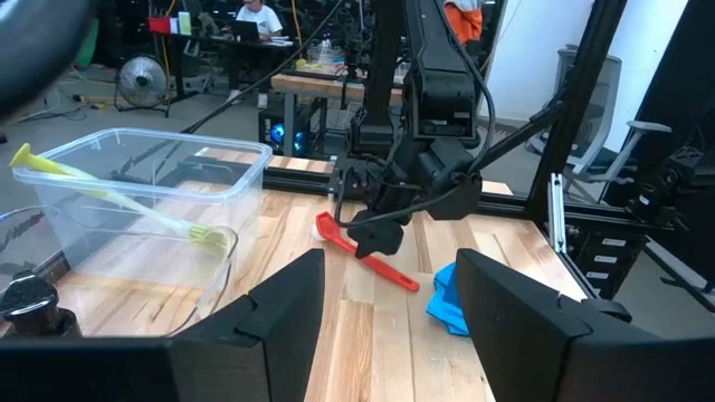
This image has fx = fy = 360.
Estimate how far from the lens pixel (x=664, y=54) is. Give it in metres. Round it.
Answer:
I'd say 2.33 m.
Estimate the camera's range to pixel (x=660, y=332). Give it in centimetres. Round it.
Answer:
About 171 cm.
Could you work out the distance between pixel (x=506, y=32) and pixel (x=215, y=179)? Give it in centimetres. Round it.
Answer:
It's about 389 cm.
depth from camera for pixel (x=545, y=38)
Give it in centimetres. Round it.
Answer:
Around 356 cm.
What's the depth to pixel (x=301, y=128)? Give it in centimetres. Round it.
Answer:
Somewhere near 230 cm.
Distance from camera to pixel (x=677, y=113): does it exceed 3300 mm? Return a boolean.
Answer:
false
